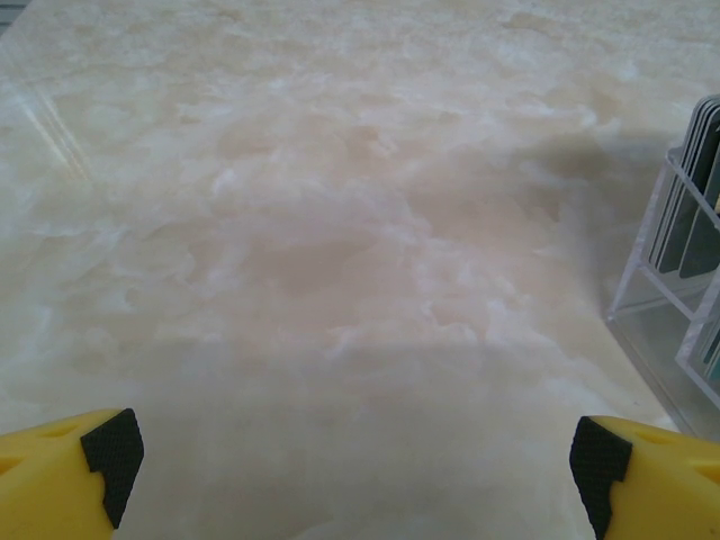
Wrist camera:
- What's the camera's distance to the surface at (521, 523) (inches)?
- 5.2in.
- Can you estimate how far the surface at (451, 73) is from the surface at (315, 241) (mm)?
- 155mm.
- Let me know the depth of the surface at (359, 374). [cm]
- 15.9cm.
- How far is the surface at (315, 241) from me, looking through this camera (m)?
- 0.195m.
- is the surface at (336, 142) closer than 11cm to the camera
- Nope.
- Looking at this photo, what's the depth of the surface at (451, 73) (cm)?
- 27.3cm.
